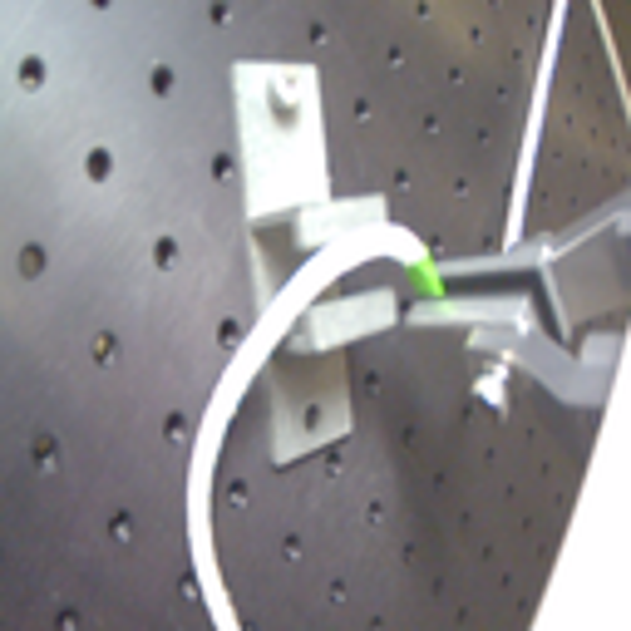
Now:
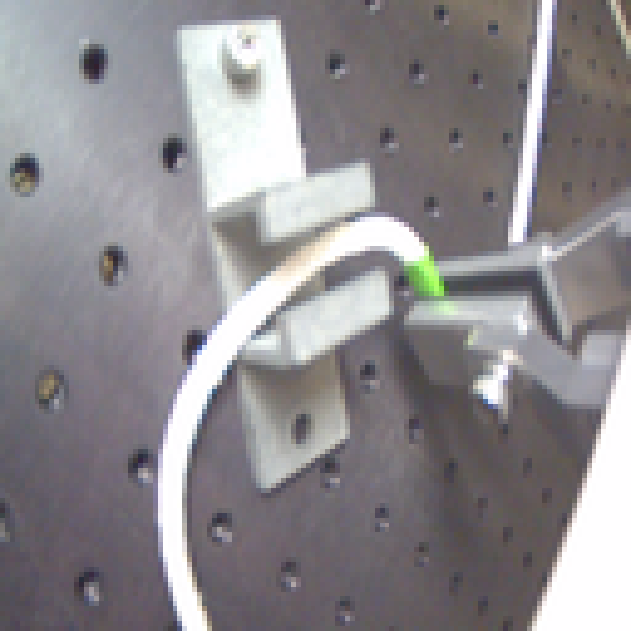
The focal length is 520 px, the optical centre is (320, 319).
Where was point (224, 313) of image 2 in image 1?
[255, 308]
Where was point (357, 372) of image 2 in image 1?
[362, 377]
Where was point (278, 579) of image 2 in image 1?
[282, 549]
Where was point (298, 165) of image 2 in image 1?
[324, 191]
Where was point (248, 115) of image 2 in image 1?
[286, 144]
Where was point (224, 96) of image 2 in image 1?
[267, 124]
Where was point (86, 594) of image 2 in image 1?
[117, 532]
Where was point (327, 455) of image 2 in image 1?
[332, 445]
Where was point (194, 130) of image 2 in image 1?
[241, 150]
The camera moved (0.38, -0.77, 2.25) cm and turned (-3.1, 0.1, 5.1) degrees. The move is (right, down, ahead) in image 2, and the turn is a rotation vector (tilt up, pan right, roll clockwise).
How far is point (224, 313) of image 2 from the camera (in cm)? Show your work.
Match in image 1: (255, 308)
Lens distortion: small
Without the rotation = (255, 308) rotated by (3.1, -0.1, -5.1) degrees = (252, 286)
Disparity in x = 252 - 224 = 28 px
Pixels from centre = 252 - 320 = -68 px
Depth = (focal length · move right - pixels from centre · move ahead) / disparity = (520 · 0.38 - (-68) · 2.25) / 28 = (197.6 - (-153)) / 28 = 350.6 / 28 = 12.5 cm
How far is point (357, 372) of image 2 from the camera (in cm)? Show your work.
Match in image 1: (362, 377)
Lens distortion: too large to triangulate
Depth by eye ≈ 15.2 cm
